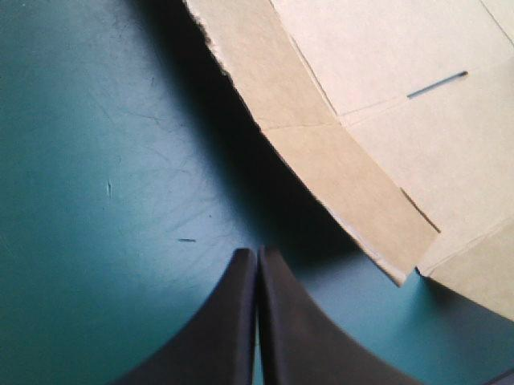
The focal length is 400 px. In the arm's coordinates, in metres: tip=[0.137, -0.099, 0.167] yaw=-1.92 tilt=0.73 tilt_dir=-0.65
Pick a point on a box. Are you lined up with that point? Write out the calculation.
Box: pixel (385, 120)
Where the gripper would land if lowered straight down: (209, 291)
Error right in the picture ≈ 0.118 m
Error up in the picture ≈ 0.110 m
Picture right, in the arm's axes = (cos(yaw), sin(yaw)) = (cos(-1.92), sin(-1.92)) = (-0.342, -0.940)
Picture up, in the arm's axes = (-sin(yaw), cos(yaw)) = (0.940, -0.342)
Move = error right · picture right + error up · picture up = 0.118 · (-0.342, -0.940) + 0.110 · (0.940, -0.342) = (0.063, -0.149) m
New position = tip + move = (0.137, -0.099) + (0.063, -0.149) = (0.200, -0.248) m
Distance to move = √(0.063² + (-0.149)²) = 0.162 m
Lined up (within 0.02 m)? 0.162 ≥ 0.02, so no
